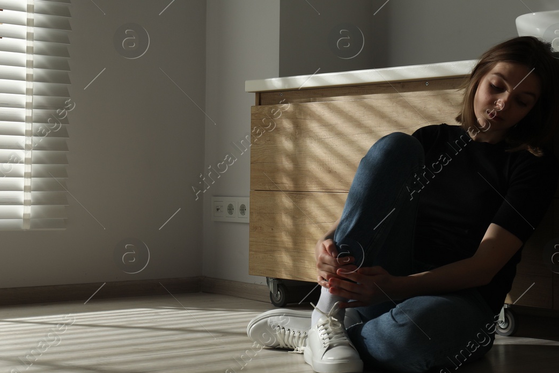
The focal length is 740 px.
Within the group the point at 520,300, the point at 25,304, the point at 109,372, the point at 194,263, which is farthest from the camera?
the point at 194,263

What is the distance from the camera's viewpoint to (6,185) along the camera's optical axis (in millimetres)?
2336

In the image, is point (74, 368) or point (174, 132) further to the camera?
point (174, 132)

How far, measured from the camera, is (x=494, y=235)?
1465 mm

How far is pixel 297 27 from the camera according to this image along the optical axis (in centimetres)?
254

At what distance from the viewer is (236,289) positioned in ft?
8.64

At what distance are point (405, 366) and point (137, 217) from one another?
1426mm

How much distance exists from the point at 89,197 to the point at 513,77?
1.49m

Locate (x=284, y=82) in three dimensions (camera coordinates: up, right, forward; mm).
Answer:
(309, 13, 2198)

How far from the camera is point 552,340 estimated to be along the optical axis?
74.3 inches

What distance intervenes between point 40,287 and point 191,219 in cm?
61

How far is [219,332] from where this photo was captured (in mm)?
1888

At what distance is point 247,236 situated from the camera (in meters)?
2.61

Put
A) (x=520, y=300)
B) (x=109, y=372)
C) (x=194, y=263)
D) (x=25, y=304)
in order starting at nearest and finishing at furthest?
(x=109, y=372)
(x=520, y=300)
(x=25, y=304)
(x=194, y=263)

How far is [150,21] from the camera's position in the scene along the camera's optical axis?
104 inches

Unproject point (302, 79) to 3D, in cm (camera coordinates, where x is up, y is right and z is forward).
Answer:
(31, 7, 215)

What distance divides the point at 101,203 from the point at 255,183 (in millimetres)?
587

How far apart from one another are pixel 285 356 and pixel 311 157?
690 mm

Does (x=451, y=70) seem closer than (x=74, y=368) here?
No

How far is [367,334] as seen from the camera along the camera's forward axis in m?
1.44

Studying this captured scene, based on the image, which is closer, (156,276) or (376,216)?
(376,216)

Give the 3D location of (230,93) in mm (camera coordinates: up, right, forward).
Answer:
(340, -179, 2687)

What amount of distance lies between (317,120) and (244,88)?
572mm
